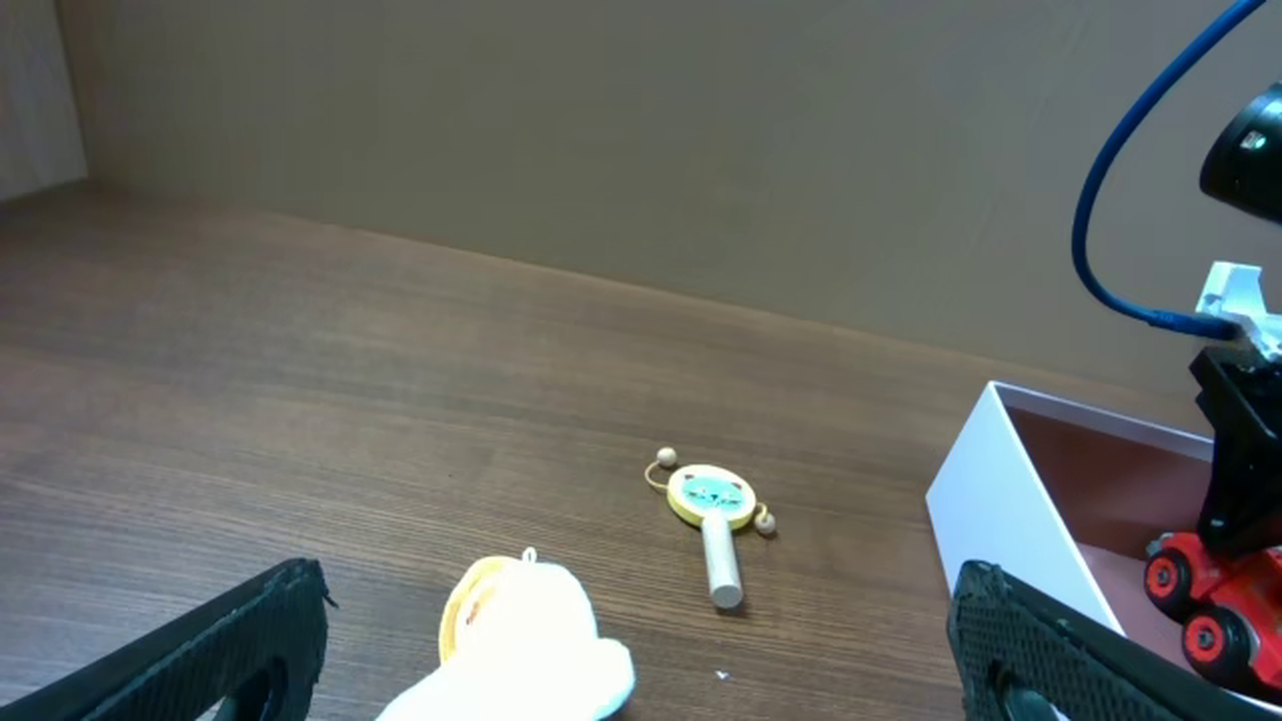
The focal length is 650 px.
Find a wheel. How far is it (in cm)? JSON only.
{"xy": [1168, 571], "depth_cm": 35.1}
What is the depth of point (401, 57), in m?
0.54
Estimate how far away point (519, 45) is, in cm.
52.8
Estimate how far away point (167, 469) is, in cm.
31.7
